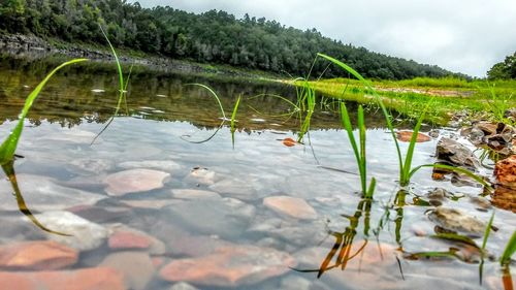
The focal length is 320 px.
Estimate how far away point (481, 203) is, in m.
0.565
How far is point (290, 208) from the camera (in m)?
0.473
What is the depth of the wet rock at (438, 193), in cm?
58.3
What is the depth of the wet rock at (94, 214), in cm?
38.9
